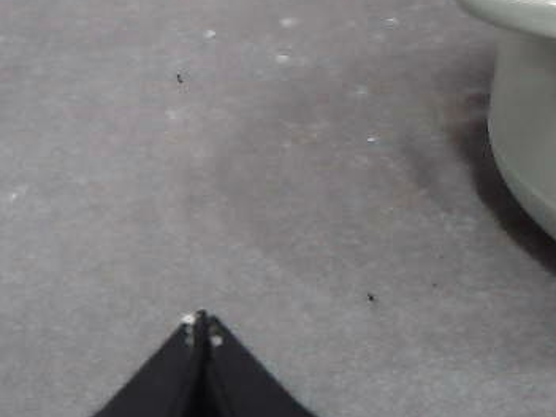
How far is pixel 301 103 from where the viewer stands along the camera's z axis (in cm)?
46.2

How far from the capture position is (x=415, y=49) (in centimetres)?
51.8

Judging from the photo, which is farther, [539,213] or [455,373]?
[539,213]

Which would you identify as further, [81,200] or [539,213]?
[81,200]

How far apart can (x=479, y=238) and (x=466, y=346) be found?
0.069 m

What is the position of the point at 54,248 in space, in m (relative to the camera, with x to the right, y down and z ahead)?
(-0.111, 0.020, 0.350)

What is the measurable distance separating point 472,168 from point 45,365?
0.235 metres

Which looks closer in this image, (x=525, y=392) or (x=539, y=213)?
(x=525, y=392)

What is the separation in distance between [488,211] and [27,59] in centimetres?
38.2

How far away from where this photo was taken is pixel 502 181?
0.376m

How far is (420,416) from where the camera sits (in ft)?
0.851

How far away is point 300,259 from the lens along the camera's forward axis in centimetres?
33.4

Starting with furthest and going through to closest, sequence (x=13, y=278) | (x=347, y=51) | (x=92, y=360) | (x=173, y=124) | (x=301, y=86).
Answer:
(x=347, y=51), (x=301, y=86), (x=173, y=124), (x=13, y=278), (x=92, y=360)

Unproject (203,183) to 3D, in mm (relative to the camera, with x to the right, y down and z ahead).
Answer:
(-41, -14, 392)

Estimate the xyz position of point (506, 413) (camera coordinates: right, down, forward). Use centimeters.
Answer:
(7.8, 7.0, 25.9)

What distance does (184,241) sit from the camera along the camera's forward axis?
349 millimetres

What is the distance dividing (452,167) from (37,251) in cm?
21.9

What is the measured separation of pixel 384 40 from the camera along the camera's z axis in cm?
53.9

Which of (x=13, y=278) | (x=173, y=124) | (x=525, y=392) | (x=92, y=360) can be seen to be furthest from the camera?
(x=173, y=124)

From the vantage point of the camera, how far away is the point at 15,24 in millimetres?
632

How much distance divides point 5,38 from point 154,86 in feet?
0.622

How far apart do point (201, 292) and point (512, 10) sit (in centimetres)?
16.7

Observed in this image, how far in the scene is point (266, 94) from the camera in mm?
479
